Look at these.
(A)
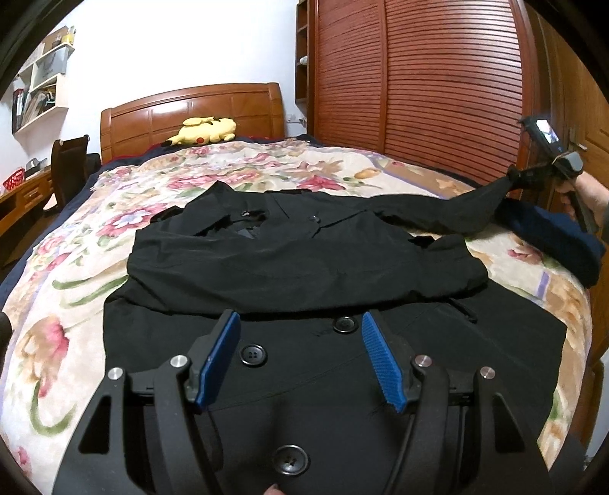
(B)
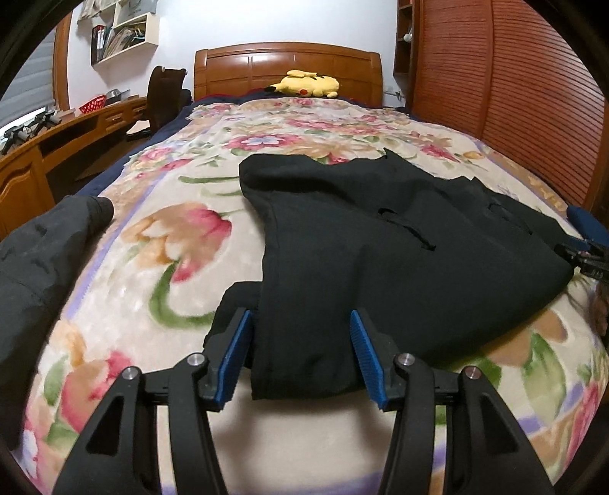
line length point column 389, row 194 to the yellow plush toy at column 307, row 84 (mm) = 1450
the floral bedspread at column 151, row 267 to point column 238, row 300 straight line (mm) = 142
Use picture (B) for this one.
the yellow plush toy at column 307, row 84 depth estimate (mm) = 1286
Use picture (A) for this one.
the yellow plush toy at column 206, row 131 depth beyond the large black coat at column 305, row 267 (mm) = 1003
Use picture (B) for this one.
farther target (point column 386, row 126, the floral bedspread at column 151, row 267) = point column 386, row 126
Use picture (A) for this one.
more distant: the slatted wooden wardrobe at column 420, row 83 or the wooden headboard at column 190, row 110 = wooden headboard
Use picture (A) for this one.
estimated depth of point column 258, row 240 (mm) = 371
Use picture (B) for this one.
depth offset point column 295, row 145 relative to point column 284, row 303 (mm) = 419
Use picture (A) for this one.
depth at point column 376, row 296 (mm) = 238
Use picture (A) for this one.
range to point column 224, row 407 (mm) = 141
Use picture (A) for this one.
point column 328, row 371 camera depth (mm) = 171
